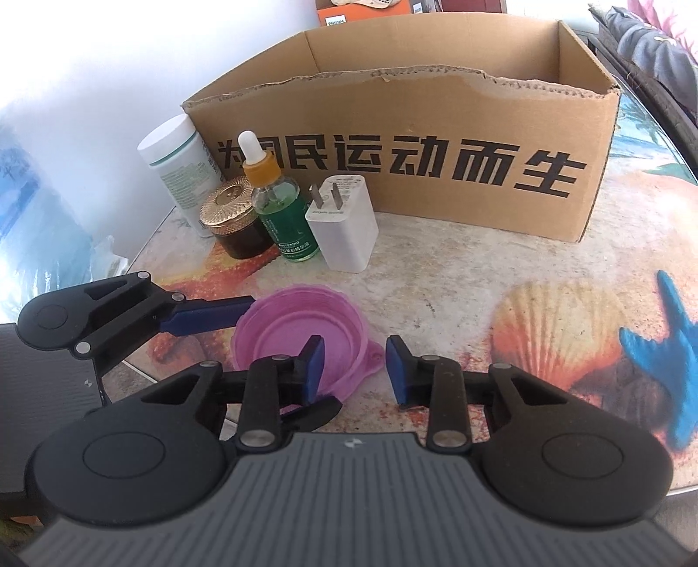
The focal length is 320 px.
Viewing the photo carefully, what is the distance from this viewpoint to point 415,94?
0.158m

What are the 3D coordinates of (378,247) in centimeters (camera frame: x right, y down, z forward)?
(1.7, -1.5, 22.9)

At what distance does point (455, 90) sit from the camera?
14.5 centimetres

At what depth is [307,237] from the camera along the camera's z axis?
22.6cm

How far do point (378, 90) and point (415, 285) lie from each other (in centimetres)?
12.0

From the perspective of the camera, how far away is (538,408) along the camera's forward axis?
0.062 m

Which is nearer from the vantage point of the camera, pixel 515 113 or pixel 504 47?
pixel 515 113

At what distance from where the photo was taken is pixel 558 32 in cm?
22.1

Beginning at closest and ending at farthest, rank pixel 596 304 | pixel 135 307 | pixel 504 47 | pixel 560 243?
pixel 135 307
pixel 596 304
pixel 560 243
pixel 504 47

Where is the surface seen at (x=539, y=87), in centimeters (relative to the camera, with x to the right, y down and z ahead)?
(9.1, -8.8, 12.2)

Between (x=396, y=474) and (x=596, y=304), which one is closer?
(x=396, y=474)

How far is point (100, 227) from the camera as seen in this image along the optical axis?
2.208 ft

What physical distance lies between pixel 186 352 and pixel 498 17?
1.397 ft

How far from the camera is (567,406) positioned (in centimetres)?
6.0

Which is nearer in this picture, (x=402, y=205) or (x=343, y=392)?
(x=343, y=392)

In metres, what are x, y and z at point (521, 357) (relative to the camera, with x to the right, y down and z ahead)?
(0.092, 0.049, 0.158)

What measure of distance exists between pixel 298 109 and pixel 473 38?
23.6 centimetres

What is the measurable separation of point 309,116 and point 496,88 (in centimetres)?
12.0

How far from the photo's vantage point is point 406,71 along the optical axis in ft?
0.487

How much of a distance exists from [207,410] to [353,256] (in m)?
0.149

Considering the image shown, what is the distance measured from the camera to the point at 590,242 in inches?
7.34

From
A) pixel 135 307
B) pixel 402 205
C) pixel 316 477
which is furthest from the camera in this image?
pixel 402 205

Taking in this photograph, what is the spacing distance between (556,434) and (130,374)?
0.272 m
